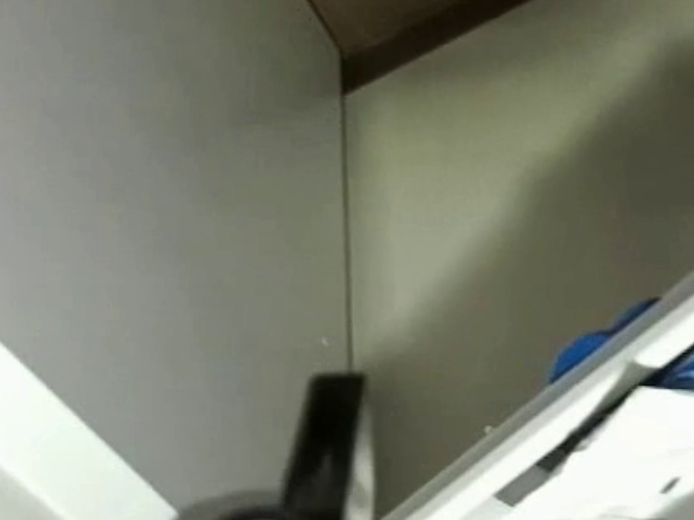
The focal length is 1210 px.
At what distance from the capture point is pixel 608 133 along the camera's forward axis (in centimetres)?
151.4

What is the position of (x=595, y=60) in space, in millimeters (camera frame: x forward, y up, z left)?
(1646, 274, -341)

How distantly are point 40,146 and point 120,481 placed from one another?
25.3 cm

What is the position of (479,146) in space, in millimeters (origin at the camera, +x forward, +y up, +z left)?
(1636, 153, -181)

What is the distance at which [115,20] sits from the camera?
3.781 ft

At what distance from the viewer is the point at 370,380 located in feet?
4.577

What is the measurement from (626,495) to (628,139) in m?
0.934

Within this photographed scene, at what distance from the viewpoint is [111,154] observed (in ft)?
3.350

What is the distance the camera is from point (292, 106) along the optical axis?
1.569m

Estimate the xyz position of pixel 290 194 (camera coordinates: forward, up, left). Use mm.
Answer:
(1405, 74, 62)

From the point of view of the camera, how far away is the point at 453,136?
5.515 ft

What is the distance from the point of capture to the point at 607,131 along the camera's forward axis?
4.997 feet

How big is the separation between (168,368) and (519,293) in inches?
21.50

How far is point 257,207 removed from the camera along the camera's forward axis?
4.217 ft

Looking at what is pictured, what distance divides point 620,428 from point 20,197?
1.559ft

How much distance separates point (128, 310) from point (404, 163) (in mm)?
819

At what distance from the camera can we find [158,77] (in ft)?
3.893

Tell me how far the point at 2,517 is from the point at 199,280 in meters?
0.304
